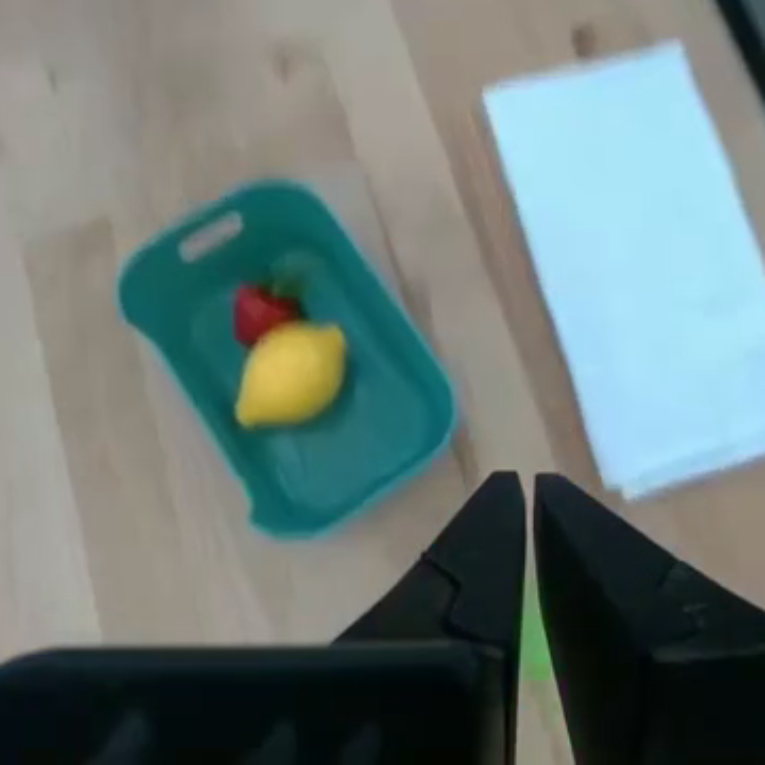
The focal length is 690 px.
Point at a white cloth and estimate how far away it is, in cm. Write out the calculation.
Location: (700, 400)
Edges: (545, 299), (751, 231)
Apparent size = √((751 - 545)² + (299 - 231)²) = 217 px
Physical size ≈ 11.5 cm
Depth = focal length · physical size / apparent size = 690 · 11.5 / 217 = 36.6 cm
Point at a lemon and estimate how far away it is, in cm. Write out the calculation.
Location: (298, 358)
Edges: (243, 374), (343, 374)
Apparent size = 343 - 243 = 100 px
Physical size ≈ 4.5 cm
Depth = focal length · physical size / apparent size = 690 · 4.5 / 100 = 31.1 cm
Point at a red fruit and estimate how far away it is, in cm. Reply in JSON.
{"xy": [264, 309], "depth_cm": 32.9}
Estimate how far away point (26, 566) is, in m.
0.331
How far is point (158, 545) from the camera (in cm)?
33.4
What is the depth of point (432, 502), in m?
0.342
